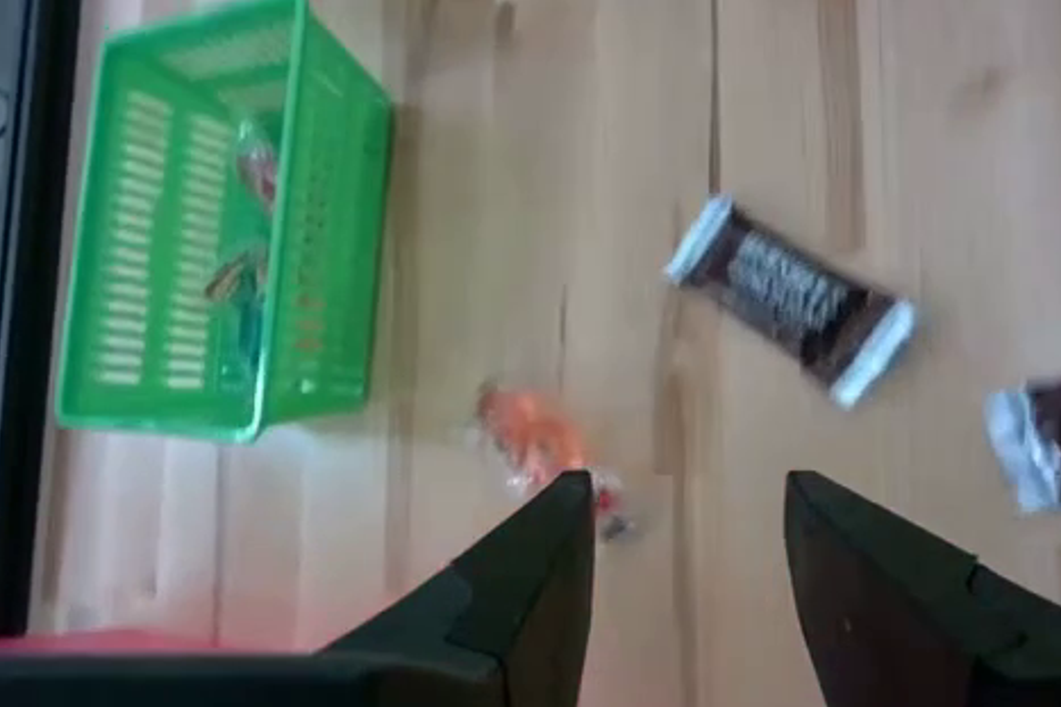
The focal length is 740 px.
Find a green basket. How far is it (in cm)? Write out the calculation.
Position in the image: (232, 217)
Endpoints: (81, 197), (380, 224)
Span in pixels = sqrt((380 - 81)^2 + (224 - 197)^2) = 300 px
True span ≈ 11.6 cm
Depth = focal length * true span / span in pixels = 740 * 11.6 / 300 = 28.6 cm
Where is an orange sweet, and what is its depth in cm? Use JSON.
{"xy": [532, 430], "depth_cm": 25.1}
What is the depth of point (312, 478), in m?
0.293
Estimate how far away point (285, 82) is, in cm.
28.6
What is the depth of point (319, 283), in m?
0.254
